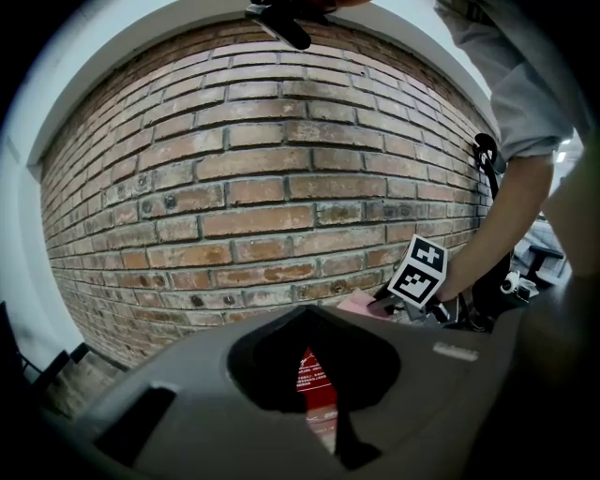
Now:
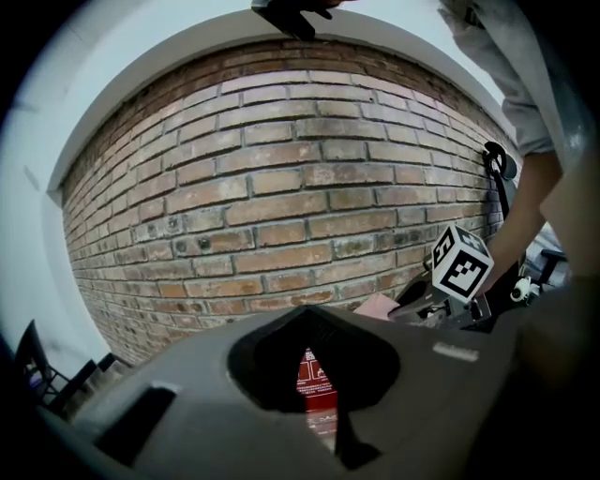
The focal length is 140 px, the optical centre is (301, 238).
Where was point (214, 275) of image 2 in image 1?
[178, 239]
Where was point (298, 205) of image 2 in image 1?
[277, 160]
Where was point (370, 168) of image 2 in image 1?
[359, 132]
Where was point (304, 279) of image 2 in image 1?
[280, 248]
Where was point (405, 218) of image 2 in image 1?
[395, 190]
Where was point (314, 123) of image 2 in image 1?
[302, 84]
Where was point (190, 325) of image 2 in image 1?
[153, 304]
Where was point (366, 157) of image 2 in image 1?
[354, 121]
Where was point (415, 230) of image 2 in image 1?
[406, 204]
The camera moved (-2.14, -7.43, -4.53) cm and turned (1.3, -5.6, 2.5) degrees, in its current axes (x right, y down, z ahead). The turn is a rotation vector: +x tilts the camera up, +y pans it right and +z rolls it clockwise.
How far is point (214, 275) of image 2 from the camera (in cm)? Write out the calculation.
Same point in image 1: (178, 239)
Lens distortion: too large to triangulate
Depth ≈ 32.4 cm
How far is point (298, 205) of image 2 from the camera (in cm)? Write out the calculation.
Same point in image 1: (277, 160)
Lens distortion: too large to triangulate
Depth ≈ 31.1 cm
